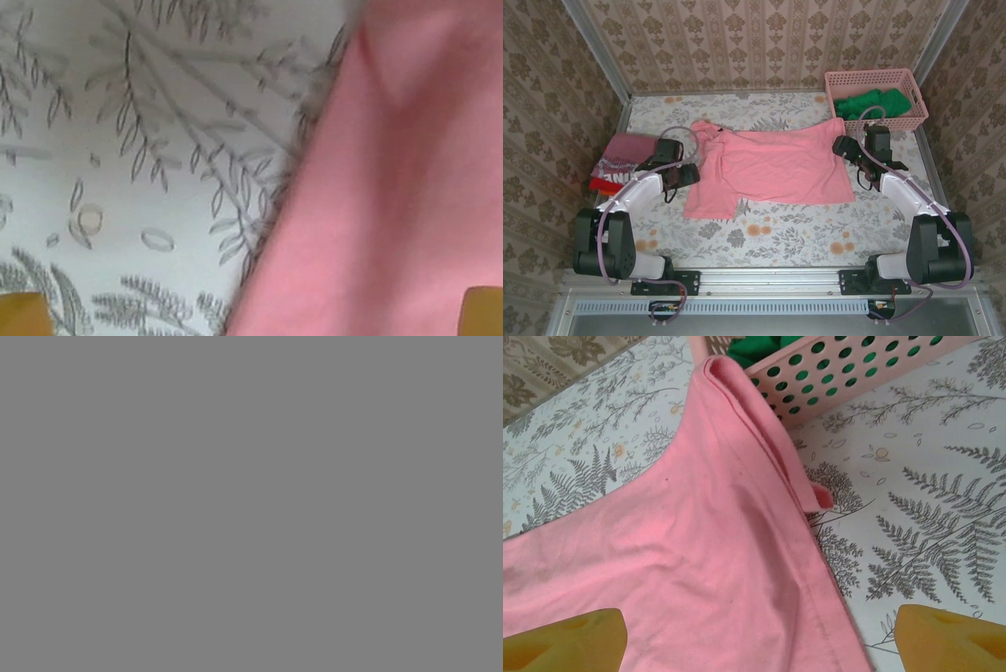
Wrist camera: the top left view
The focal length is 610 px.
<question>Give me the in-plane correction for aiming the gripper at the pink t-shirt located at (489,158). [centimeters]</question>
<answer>5.2 cm to the right and 0.1 cm up.</answer>
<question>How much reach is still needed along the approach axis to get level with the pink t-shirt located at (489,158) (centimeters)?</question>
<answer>4.4 cm in the pointing direction.</answer>
